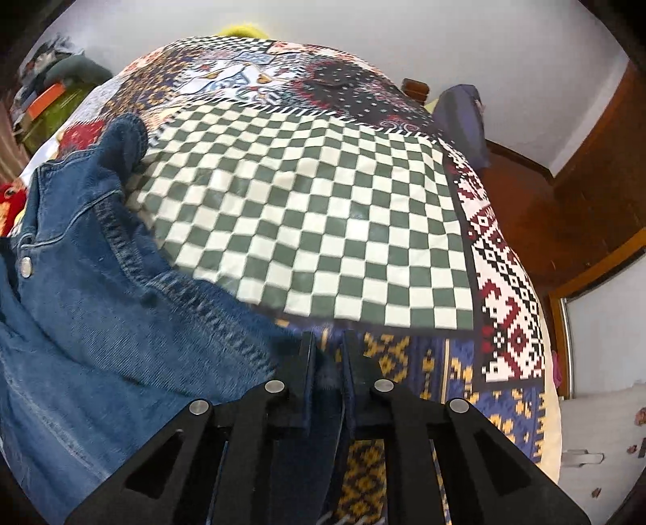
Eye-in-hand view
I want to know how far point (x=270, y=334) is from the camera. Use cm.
11.6 cm.
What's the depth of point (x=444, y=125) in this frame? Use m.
0.919 m.
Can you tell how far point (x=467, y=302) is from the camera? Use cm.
14.0 cm.
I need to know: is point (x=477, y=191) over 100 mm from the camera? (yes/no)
Yes.
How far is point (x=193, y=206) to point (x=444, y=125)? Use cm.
119.9 cm.
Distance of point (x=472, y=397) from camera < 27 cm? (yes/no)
Yes.
